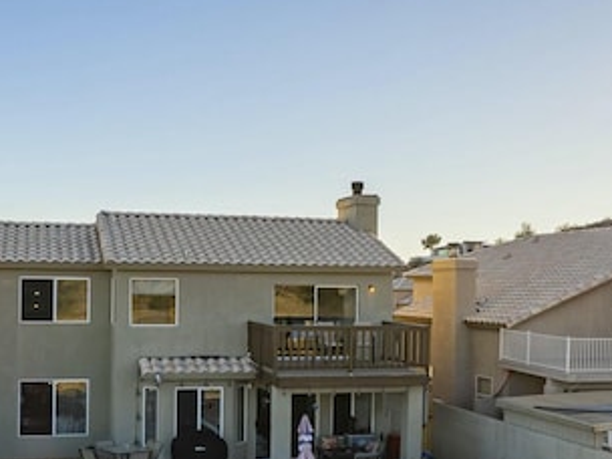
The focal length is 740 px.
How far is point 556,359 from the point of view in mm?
21648

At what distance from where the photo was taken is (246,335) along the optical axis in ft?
68.9

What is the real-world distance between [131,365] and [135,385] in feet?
1.87

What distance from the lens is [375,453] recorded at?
19088mm

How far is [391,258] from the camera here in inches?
875

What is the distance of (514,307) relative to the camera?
24.6 m

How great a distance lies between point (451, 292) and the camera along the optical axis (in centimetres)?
2534

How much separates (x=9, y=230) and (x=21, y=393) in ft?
16.6

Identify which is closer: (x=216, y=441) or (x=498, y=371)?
(x=216, y=441)

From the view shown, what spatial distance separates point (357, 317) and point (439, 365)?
5.18 m

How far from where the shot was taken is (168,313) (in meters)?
20.5

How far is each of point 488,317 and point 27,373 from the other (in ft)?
47.9

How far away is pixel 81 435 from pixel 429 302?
572 inches

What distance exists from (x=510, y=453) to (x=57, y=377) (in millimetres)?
12396

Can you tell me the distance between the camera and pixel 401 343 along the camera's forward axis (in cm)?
1963

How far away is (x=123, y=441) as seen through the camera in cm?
1933

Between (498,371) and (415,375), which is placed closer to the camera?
(415,375)

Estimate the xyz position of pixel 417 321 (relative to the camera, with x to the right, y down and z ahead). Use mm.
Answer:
(4148, 3492, 28139)

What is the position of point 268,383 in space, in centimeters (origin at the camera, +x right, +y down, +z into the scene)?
(-97, 399, 1878)

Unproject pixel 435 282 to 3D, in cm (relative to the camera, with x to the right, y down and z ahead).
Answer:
(446, 190, 2618)

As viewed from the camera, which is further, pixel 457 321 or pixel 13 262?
pixel 457 321
